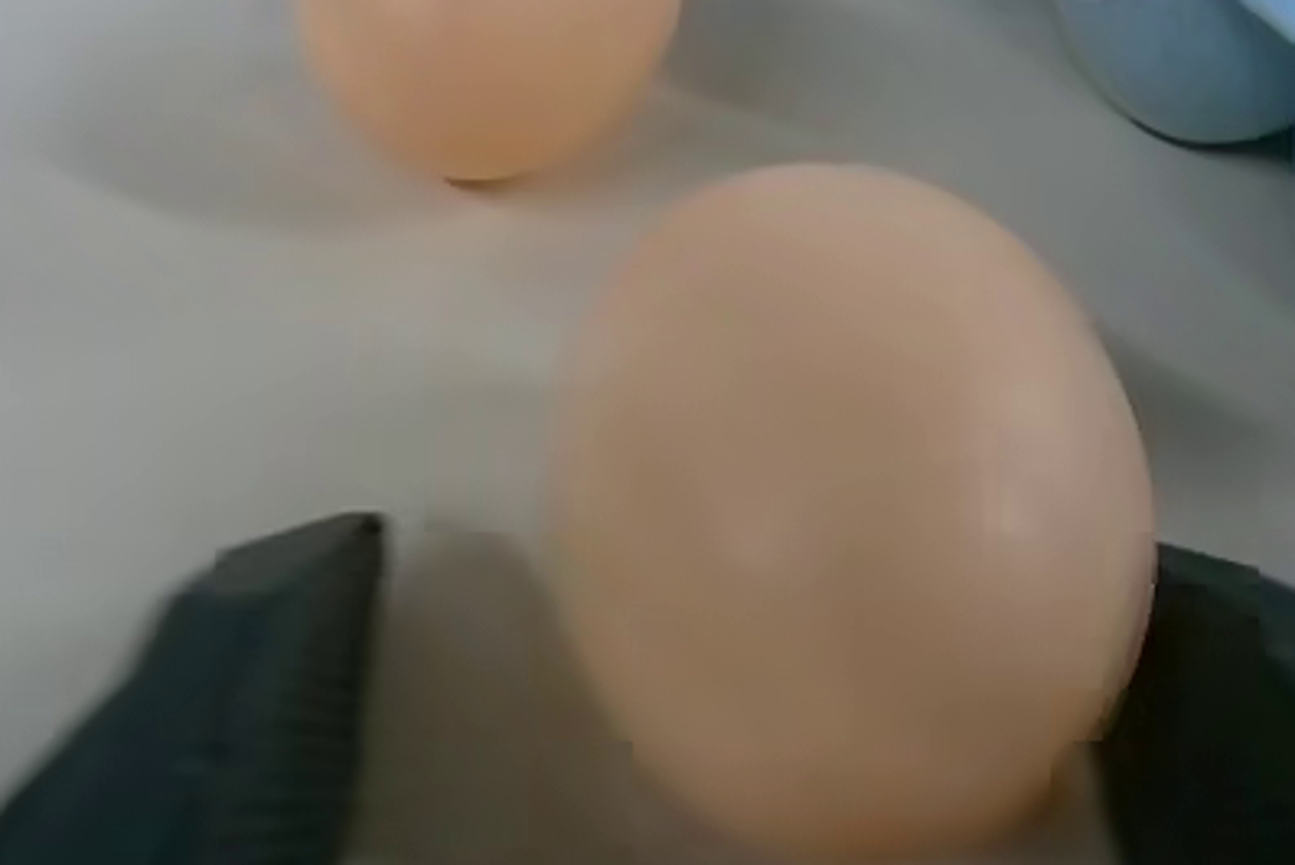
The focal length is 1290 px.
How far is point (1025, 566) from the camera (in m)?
0.075
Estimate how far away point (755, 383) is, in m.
0.078
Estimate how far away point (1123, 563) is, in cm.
8.0
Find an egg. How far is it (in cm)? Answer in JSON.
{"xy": [853, 530], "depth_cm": 7.5}
